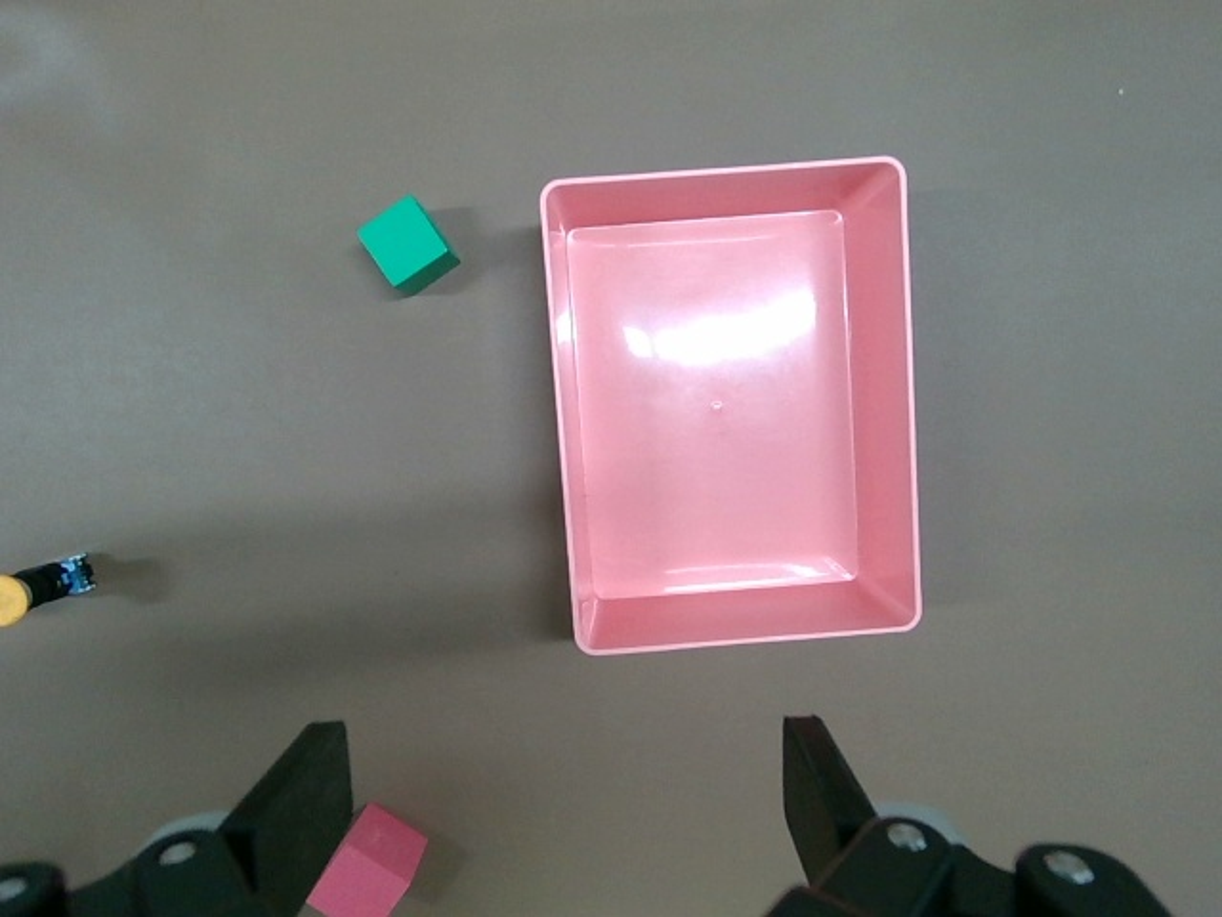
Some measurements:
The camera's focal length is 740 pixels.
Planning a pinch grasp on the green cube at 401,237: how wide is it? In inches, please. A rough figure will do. It measures about 2 inches.
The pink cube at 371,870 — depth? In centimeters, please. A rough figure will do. 57 centimeters.
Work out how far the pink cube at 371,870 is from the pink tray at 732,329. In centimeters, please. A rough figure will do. Best guess: 51 centimeters.
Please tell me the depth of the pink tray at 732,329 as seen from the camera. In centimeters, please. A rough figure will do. Its depth is about 58 centimeters.
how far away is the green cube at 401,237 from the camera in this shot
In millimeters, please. The camera is 530 millimeters from the green cube at 401,237.
